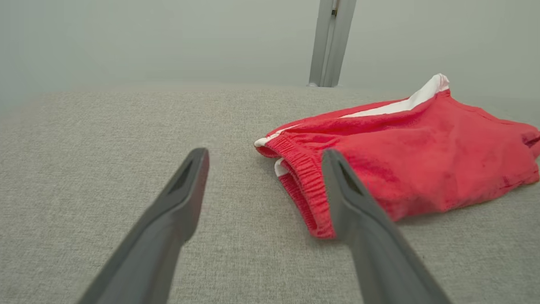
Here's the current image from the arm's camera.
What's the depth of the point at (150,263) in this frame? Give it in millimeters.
63 millimeters.
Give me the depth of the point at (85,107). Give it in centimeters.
35.2 centimeters.
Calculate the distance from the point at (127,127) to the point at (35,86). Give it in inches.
26.0 inches.
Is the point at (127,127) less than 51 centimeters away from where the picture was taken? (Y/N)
Y.
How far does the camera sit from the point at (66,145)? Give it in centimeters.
28.3 centimeters.
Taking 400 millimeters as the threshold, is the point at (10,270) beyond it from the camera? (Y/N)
N.
